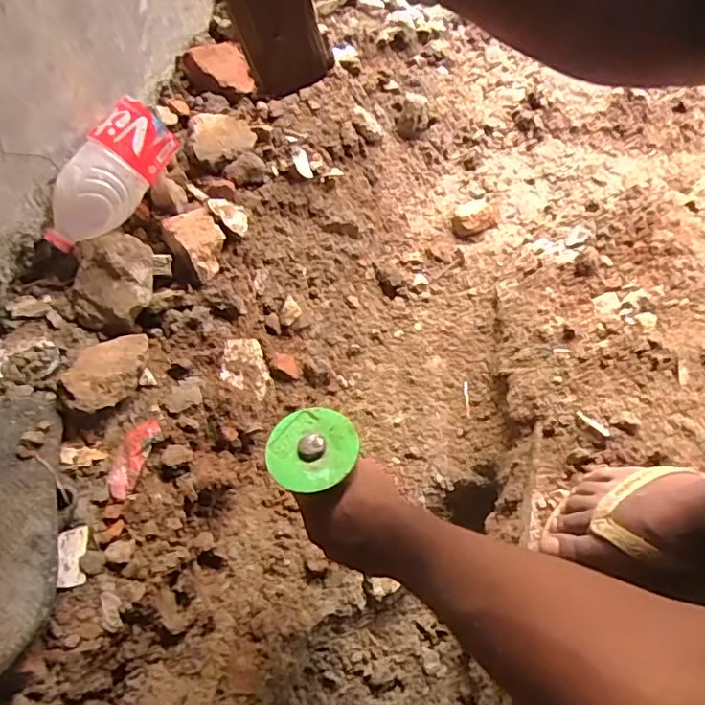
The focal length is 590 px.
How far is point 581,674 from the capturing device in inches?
9.33

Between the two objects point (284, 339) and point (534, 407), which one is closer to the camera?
point (534, 407)

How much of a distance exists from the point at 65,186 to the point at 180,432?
0.329 metres

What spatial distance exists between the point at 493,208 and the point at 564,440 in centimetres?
57.5

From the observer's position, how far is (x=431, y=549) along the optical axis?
38.2cm

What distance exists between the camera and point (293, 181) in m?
0.893

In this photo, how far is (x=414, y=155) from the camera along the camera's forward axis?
1.160 meters

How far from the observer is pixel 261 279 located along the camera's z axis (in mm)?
835

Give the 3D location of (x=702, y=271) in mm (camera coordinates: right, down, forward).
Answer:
(447, -103, 750)

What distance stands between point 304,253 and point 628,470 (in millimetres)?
544

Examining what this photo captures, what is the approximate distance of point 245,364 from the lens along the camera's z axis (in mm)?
721

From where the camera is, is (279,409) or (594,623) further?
(279,409)

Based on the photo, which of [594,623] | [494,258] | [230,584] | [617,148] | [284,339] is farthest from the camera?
[617,148]

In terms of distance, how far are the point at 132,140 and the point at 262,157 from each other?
222 millimetres

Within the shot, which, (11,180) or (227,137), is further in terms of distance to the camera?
(227,137)

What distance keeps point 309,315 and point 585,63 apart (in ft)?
1.823

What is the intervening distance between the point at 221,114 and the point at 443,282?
0.428 metres

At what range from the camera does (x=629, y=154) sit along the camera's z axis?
1.218 m

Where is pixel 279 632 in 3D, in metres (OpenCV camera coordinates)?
(-0.077, 0.295, 0.619)

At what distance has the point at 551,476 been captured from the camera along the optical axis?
0.610 metres

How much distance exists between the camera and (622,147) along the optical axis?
4.012 ft

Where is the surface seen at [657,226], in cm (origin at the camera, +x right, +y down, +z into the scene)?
(43.1, -17.8, 82.9)

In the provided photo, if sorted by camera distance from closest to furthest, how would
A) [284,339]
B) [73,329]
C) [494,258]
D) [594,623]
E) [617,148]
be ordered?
[594,623] < [73,329] < [284,339] < [494,258] < [617,148]
